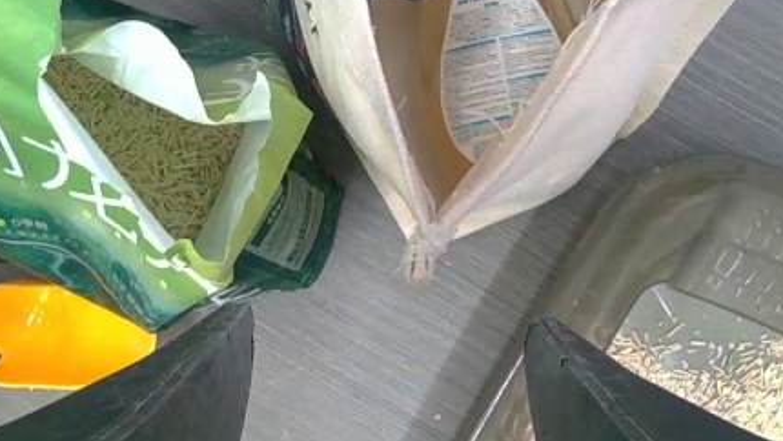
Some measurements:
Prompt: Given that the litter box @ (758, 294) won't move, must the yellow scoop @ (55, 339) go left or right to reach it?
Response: right

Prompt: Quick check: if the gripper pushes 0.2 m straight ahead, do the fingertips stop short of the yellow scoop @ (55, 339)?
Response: No.

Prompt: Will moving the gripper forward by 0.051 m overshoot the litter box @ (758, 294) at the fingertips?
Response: No.

